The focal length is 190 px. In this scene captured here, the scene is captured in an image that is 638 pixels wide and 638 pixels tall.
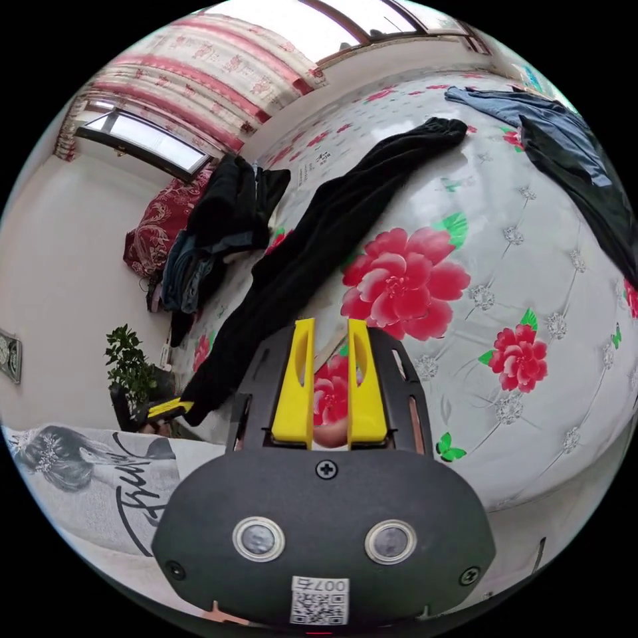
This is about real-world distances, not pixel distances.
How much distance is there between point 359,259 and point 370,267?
0.03 meters

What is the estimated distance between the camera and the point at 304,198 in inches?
20.63

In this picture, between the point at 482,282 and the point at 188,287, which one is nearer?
the point at 482,282

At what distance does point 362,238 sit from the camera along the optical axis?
327mm

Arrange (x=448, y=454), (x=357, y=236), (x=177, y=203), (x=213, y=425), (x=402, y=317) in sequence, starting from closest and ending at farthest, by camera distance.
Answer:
(x=448, y=454), (x=402, y=317), (x=357, y=236), (x=213, y=425), (x=177, y=203)

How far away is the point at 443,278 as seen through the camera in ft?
0.71

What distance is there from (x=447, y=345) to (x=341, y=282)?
8.10 inches

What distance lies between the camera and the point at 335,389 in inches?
11.06

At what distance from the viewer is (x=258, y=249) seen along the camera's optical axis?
0.58 meters

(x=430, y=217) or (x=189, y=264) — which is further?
(x=189, y=264)

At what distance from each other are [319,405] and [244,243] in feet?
1.78

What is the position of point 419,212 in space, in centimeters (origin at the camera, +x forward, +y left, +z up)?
(26.3, -17.4, 19.8)

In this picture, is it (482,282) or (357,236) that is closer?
(482,282)

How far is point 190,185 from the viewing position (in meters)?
1.01

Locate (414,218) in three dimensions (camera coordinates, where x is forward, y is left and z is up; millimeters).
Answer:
(267, -163, 184)

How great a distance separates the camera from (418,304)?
23.3 cm

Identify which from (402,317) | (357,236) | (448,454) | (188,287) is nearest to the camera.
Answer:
(448,454)

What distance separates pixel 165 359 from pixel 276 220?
1216 millimetres

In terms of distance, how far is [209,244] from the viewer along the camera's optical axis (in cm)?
56.7

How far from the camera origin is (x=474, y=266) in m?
0.19

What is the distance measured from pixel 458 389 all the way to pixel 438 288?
0.13 meters

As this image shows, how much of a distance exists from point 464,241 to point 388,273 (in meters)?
0.13

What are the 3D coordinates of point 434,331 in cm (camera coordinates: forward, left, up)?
(21.2, -14.6, -0.8)
